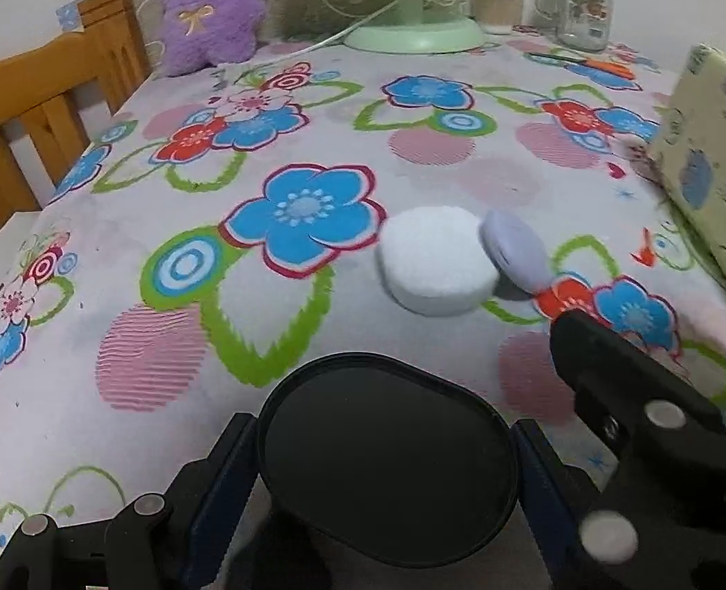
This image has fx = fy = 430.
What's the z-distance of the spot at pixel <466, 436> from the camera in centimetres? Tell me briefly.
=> Close to 10.5 centimetres.
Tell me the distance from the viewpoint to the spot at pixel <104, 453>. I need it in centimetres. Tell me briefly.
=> Roughly 13.1 centimetres.
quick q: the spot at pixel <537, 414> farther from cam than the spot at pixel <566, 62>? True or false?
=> false
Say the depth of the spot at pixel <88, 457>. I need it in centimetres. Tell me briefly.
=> Approximately 13.0 centimetres.
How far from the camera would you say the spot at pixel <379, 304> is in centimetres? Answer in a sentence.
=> It's roughly 17.0 centimetres from the lens.
